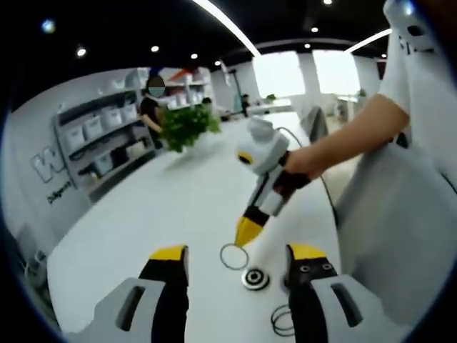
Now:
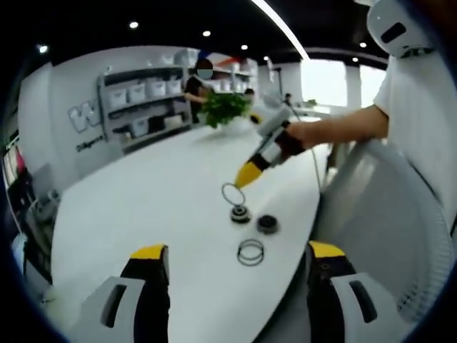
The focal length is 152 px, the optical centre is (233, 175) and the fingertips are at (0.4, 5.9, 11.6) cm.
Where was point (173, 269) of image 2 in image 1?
out of view
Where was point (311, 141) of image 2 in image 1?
[317, 170]
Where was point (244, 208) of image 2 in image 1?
[259, 271]
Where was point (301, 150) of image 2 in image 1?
[306, 182]
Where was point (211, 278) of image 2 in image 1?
out of view
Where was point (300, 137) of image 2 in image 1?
[304, 170]
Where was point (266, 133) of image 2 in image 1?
[260, 173]
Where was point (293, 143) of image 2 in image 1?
[296, 178]
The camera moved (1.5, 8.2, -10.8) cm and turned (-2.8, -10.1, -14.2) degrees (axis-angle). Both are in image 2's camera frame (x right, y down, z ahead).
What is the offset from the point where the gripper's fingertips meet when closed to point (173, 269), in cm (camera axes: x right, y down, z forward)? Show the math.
Match in image 1: out of view, so can't triangulate
Estimated depth ~ 20.9 cm
Right of the camera ~ -10.2 cm
Down from the camera ~ 16.0 cm
From the fingertips = (right, down, depth) - fingertips = (-10.2, 16.0, 20.9) - (0.4, 5.9, 11.6) = (-10.6, 10.1, 9.3) cm
Between the fingers? no
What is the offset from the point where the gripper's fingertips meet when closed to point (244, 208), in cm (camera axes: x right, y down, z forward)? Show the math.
Match in image 1: (259, 271)
Lens distortion: too large to triangulate
Estimated depth ~ 31.3 cm
Right of the camera = (x - centre x) * depth / focal length = (244 - 233) * 31.3 / 152 = 2.3 cm
Down from the camera = (y - centre y) * depth / focal length = (208 - 175) * 31.3 / 152 = 6.8 cm
From the fingertips = (right, down, depth) - fingertips = (2.3, 6.8, 31.3) - (0.4, 5.9, 11.6) = (1.9, 0.9, 19.7) cm
Between the fingers? no
